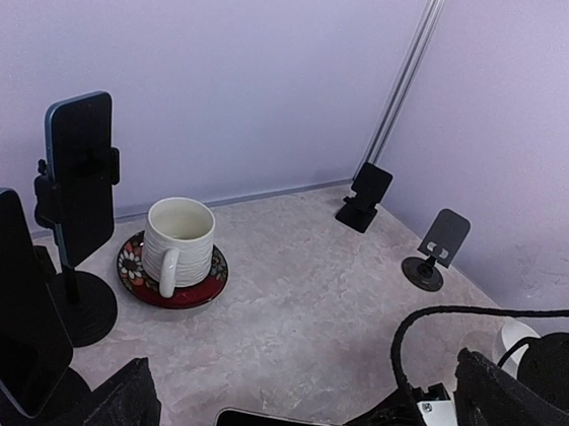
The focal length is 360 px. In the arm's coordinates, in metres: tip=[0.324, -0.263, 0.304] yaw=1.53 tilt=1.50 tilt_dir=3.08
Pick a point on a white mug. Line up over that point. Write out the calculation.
White mug: at (180, 219)
Going straight down, the gripper lands: below the picture
Gap right in the picture ≈ -0.108 m
Gap up in the picture ≈ 0.349 m
Picture right, in the arm's axes = (cos(yaw), sin(yaw)) = (cos(1.53), sin(1.53)) = (0.041, 0.999)
Picture up, in the arm's axes = (-sin(yaw), cos(yaw)) = (-0.999, 0.041)
Move = gap right × picture right + gap up × picture up = -0.108 × (0.041, 0.999) + 0.349 × (-0.999, 0.041) = (-0.353, -0.094) m
Target = tip + move = (0.324, -0.263) + (-0.353, -0.094) = (-0.029, -0.357) m
Distance to move = √((-0.353)² + (-0.094)²) = 0.365 m
Already lined up (within 0.02 m)? 0.365 ≥ 0.02, so no
